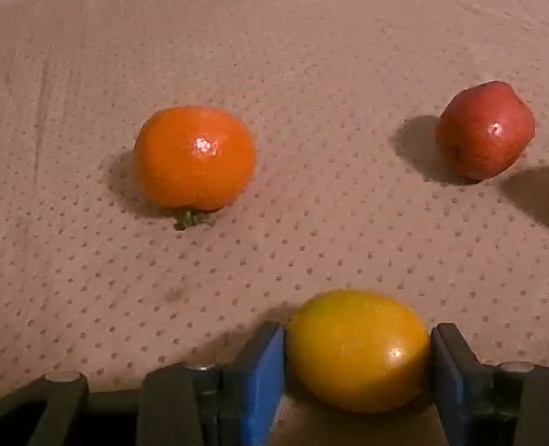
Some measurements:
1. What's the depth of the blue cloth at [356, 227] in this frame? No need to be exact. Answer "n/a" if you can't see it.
n/a
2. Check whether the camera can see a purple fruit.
no
3. Estimate the distance between the camera and the spot at [204, 171]. No need to be exact.
20 cm
4. Does this frame include the orange tangerine?
yes
5. Distance between the spot at [219, 243] and the spot at [312, 35] please
No need to be exact.
14 cm
6. Check whether the distance from the camera to the brown dotted cloth at [28, 137] is below 63 cm. Answer "n/a" if you can't see it.
yes
7. yellow-orange fruit visible?
yes
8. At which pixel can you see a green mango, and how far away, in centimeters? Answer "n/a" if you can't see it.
n/a
